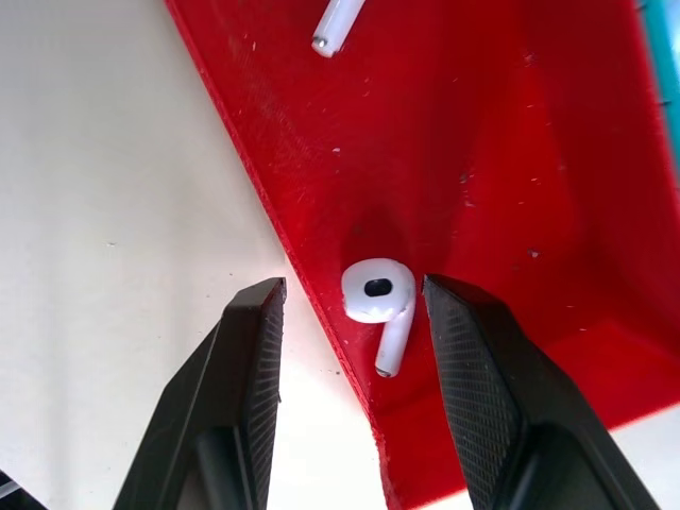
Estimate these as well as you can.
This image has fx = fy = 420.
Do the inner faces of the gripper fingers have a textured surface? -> Yes, the inner faces of the gripper fingers are textured.
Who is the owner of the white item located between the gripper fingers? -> The photo does not reveal who owns that item.
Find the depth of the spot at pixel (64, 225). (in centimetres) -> 11.4 cm
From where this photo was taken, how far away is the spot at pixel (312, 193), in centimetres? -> 10.9 cm
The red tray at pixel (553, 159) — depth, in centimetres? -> 10.9 cm
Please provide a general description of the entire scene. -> A red tray with small specks of debris rests on a pale surface, and a white earbud lies inside it between two black gripper fingers. Part of another white, stem-like object is visible at the top edge of the photo. A teal object appears at the right edge.
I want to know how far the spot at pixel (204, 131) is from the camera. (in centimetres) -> 10.8 cm
